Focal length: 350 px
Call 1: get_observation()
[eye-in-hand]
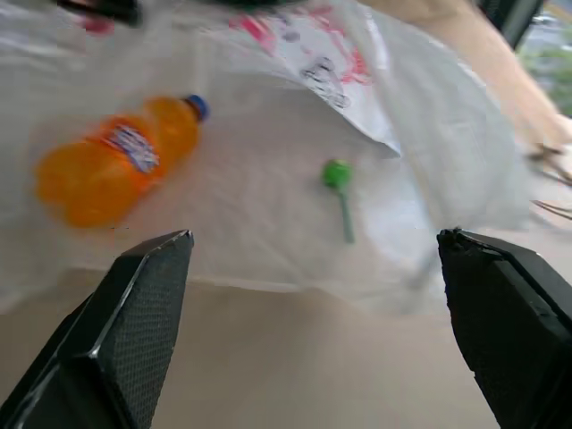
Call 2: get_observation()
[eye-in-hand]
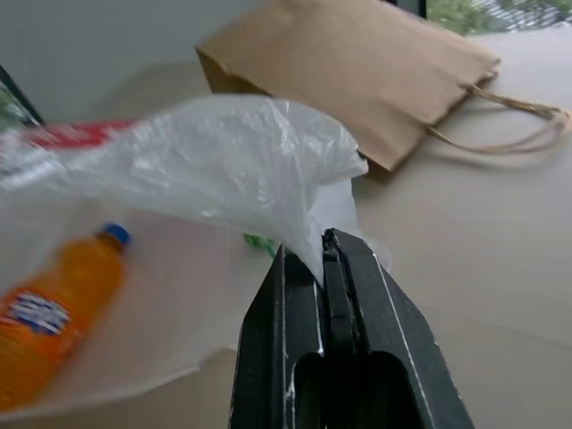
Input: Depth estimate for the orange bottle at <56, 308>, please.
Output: 23.7 centimeters
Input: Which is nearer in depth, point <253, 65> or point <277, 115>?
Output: point <277, 115>
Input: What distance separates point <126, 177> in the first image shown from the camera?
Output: 23.1 centimeters
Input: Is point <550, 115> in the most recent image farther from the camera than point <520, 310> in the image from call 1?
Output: yes
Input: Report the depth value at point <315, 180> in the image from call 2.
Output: 9.3 centimeters
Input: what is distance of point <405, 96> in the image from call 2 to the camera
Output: 35.4 centimeters
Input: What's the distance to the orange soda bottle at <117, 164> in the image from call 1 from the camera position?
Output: 22.7 centimeters
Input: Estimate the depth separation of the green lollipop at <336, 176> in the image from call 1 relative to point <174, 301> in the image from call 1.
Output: 18.7 centimeters
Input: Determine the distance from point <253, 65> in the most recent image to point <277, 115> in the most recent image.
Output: 26.6 centimeters
